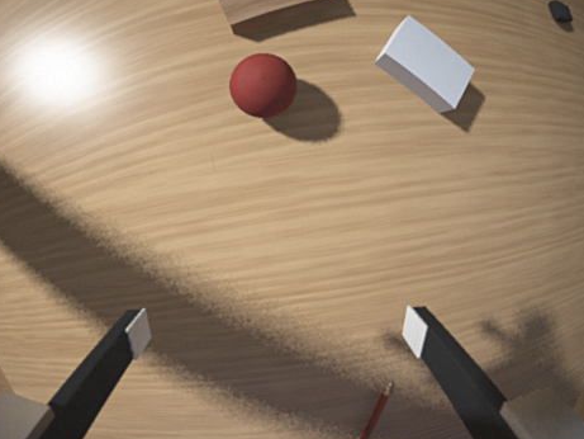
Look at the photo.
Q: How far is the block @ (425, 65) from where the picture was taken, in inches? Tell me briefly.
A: The block @ (425, 65) appears at a camera distance of 7.1 inches.
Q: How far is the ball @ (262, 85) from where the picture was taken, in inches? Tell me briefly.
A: The ball @ (262, 85) appears at a camera distance of 6.3 inches.
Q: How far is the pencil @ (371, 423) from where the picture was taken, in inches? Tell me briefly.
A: The pencil @ (371, 423) appears at a camera distance of 9.8 inches.
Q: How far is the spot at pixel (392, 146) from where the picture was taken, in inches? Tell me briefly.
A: The spot at pixel (392, 146) appears at a camera distance of 8.4 inches.
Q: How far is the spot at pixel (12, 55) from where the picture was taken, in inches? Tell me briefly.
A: The spot at pixel (12, 55) appears at a camera distance of 6.9 inches.
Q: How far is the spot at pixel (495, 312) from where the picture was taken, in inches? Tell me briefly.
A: The spot at pixel (495, 312) appears at a camera distance of 9.6 inches.
